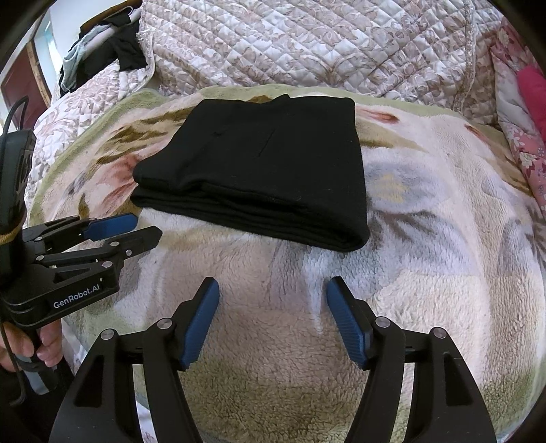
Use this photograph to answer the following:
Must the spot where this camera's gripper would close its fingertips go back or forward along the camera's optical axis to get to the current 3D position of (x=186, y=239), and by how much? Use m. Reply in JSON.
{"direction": "forward", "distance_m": 0.020}

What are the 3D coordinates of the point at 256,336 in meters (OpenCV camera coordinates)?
(-0.008, 0.059, 0.104)

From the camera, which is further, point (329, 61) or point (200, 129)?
point (329, 61)

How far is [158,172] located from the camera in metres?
0.150

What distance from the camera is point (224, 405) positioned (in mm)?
81

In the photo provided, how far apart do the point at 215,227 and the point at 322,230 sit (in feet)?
0.254

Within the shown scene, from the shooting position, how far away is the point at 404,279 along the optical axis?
10.8cm

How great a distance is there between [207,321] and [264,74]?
0.453 metres

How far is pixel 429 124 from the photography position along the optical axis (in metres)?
0.219

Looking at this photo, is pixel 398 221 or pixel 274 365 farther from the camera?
pixel 398 221

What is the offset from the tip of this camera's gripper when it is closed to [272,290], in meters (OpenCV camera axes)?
(-0.001, -0.001, -0.010)

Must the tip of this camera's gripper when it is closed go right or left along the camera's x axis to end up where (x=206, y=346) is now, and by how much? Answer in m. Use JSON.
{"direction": "left", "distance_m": 0.038}

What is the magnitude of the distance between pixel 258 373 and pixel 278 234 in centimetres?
8.7

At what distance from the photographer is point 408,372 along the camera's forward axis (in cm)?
7.4

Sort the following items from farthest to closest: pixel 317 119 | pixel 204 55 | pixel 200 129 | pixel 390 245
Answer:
pixel 204 55 → pixel 200 129 → pixel 317 119 → pixel 390 245

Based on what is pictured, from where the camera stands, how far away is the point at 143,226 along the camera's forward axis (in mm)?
169

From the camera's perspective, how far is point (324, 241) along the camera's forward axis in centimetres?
12.7

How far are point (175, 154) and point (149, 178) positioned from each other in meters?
0.035

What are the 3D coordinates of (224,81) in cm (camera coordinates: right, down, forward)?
(-10.9, -33.7, 38.8)

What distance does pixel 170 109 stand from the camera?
311 mm

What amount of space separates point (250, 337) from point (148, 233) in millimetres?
107

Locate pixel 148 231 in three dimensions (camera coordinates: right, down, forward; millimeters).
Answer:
(-95, 3, 143)

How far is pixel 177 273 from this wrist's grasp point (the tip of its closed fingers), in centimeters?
6.6

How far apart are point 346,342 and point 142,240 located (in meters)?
0.146

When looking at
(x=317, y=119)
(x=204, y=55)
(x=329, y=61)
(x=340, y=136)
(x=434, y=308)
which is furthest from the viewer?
(x=204, y=55)

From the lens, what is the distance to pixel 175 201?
160 millimetres

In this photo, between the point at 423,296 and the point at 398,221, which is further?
the point at 398,221
